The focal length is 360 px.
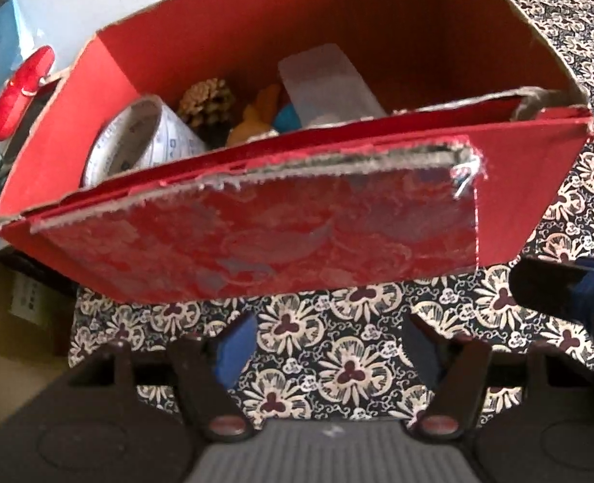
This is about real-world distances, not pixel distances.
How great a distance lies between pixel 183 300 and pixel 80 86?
0.592 feet

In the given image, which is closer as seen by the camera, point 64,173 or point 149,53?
point 64,173

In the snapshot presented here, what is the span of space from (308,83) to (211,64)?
3.94 inches

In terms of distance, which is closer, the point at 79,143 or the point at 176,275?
the point at 176,275

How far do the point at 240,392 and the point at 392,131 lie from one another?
17.5 centimetres

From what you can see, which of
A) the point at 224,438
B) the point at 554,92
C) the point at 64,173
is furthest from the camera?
the point at 64,173

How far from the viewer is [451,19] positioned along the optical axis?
21.0cm

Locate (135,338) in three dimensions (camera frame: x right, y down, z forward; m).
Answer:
(-0.121, 0.072, 0.241)

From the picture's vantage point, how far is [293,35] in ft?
0.818

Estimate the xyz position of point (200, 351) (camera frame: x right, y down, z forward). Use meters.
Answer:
(-0.027, 0.030, 0.094)

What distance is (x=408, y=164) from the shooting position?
9.9 centimetres

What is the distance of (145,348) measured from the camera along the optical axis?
9.33 inches

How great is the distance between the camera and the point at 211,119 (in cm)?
27.3

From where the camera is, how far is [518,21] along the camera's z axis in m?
0.116

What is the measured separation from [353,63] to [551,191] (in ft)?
0.666

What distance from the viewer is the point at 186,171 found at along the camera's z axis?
0.386 ft

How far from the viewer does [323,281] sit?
20.2 cm

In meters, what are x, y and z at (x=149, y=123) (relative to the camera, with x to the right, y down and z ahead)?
(-0.114, -0.088, 0.248)

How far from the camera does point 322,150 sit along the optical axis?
10.5cm

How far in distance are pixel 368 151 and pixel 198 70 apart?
0.239m

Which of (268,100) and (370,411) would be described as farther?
(268,100)

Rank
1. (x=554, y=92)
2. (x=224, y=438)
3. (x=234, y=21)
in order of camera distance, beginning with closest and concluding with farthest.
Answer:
(x=224, y=438)
(x=554, y=92)
(x=234, y=21)

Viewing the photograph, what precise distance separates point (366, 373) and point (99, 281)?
0.174 metres
